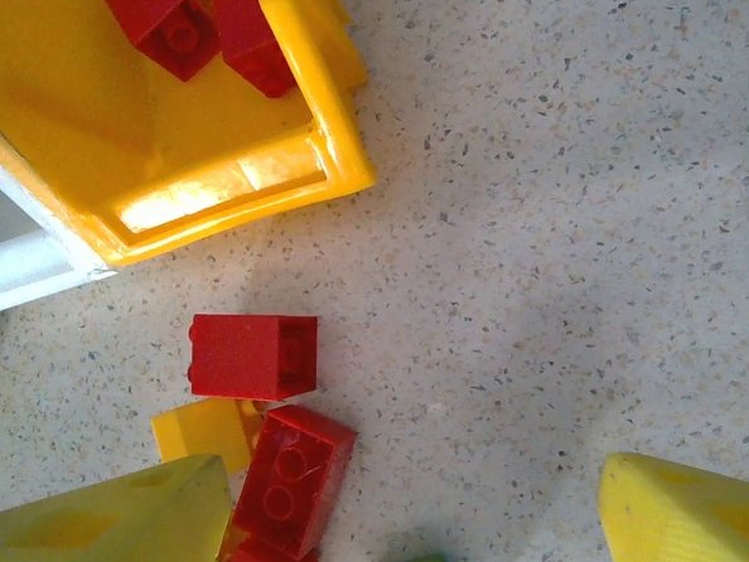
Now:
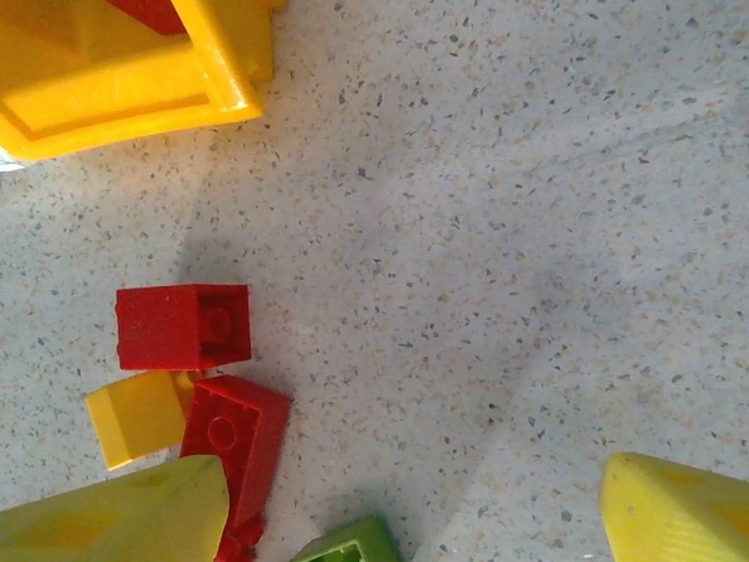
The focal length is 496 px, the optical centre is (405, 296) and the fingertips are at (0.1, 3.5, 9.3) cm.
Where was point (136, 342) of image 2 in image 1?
[209, 366]
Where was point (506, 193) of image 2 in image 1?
[587, 249]
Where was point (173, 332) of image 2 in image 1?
[250, 360]
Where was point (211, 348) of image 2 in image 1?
[284, 377]
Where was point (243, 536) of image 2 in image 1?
out of view
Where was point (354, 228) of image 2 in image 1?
[432, 270]
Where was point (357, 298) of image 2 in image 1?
[431, 338]
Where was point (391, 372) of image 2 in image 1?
[461, 413]
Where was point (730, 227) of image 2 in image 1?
out of view
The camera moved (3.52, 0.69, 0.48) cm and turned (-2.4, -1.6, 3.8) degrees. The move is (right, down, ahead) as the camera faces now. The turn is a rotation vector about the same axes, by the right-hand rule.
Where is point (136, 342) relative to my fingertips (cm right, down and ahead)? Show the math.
Same point in image 1: (209, 366)
Lens distortion: small
Without the rotation = (209, 366) rotated by (2.4, 1.6, -3.8) degrees = (230, 356)
Disparity in x = 230 - 136 = 94 px
Pixels from centre = 230 - 405 = -175 px
Depth = (focal length * move right - pixels from centre * move ahead) / disparity = (496 * 3.52 - (-175) * 0.48) / 94 = (1745.92 - (-84)) / 94 = 1829.92 / 94 = 19.5 cm
Right of the camera = (x - centre x) * depth / focal length = (136 - 405) * 19.5 / 496 = -10.6 cm
Down from the camera = (y - centre y) * depth / focal length = (342 - 296) * 19.5 / 496 = 1.8 cm
From the fingertips = (right, down, depth) - fingertips = (-10.6, 1.8, 19.5) - (0.1, 3.5, 9.3) = (-10.7, -1.7, 10.2) cm
Would closing now pinch that exact spot? no
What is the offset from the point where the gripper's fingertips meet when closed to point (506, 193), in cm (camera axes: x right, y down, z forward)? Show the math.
Same point in image 1: (587, 249)
Lens distortion: small
Without the rotation = (587, 249) rotated by (2.4, 1.6, -3.8) degrees = (600, 215)
Disparity in x = 600 - 506 = 94 px
Pixels from centre = 600 - 405 = 195 px
Depth = (focal length * move right - pixels from centre * move ahead) / disparity = (496 * 3.52 - 195 * 0.48) / 94 = (1745.92 - 93.6) / 94 = 1652.32 / 94 = 17.6 cm
Right of the camera = (x - centre x) * depth / focal length = (506 - 405) * 17.6 / 496 = 3.6 cm
Down from the camera = (y - centre y) * depth / focal length = (193 - 296) * 17.6 / 496 = -3.7 cm
From the fingertips = (right, down, depth) - fingertips = (3.6, -3.7, 17.6) - (0.1, 3.5, 9.3) = (3.5, -7.2, 8.3) cm
Would closing now pinch that exact spot? no
